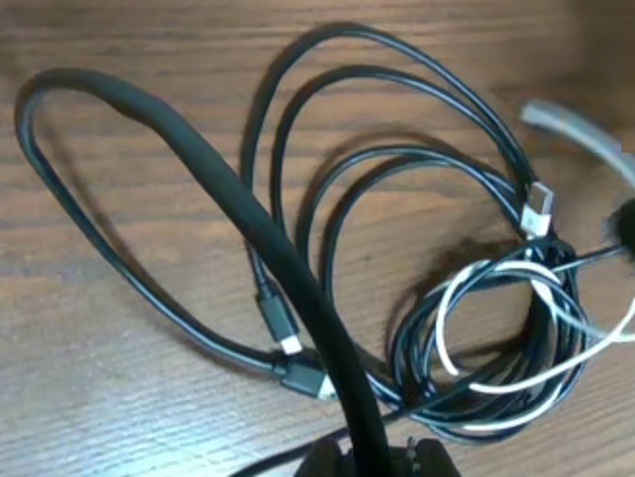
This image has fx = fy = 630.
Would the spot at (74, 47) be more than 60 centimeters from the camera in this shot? no
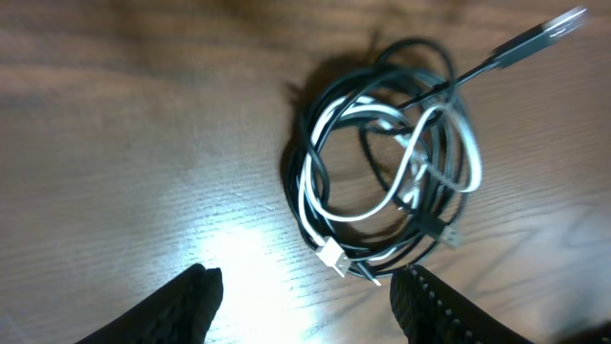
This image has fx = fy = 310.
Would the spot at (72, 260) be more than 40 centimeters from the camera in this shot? no
